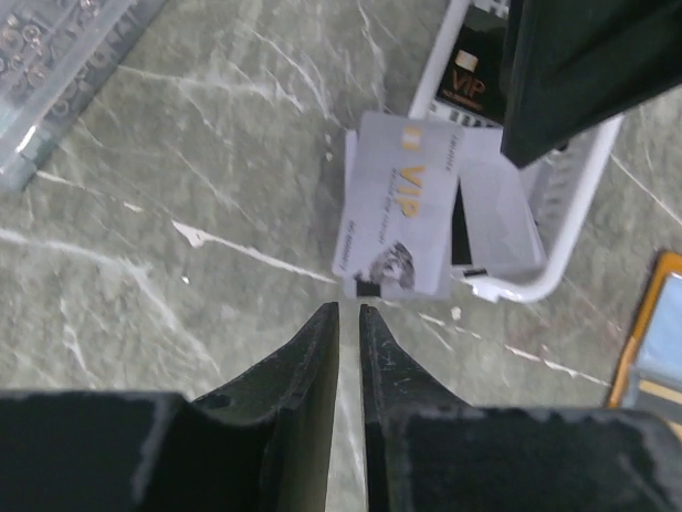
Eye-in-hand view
Please tell me the depth of pixel <609, 438> as seen from the camera. (in cm) Leave out the unit.
3.1
Please tell me the depth of pixel <203, 369> as seen from the camera. (in cm) Leave out the unit.
28.6
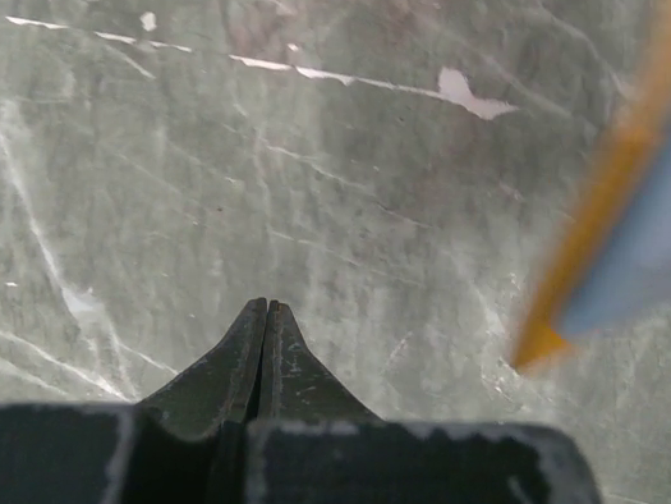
Please tell me the depth of pixel <580, 30> as seen from the camera. (in cm) Leave out the unit.
22.0
Please tell me the depth of pixel <347, 407> as seen from the camera. (in cm) Leave out the unit.
8.1
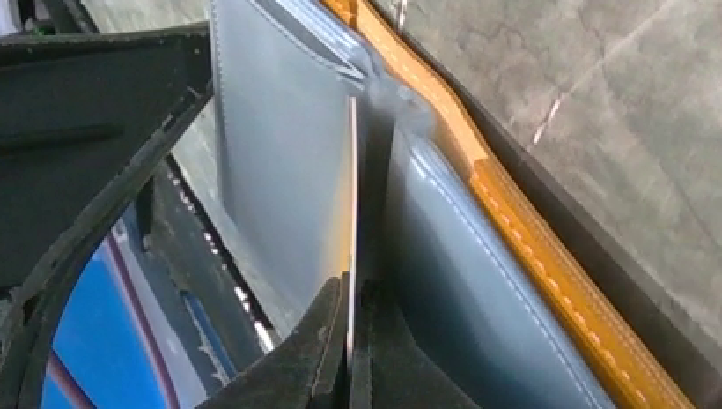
Please tell me the depth of pixel <74, 251> as seen from the camera. (in cm) Leave out the unit.
18.8
Please tell me the depth of pixel <9, 113> as seen from the camera. (in cm) Leave out the unit.
18.5
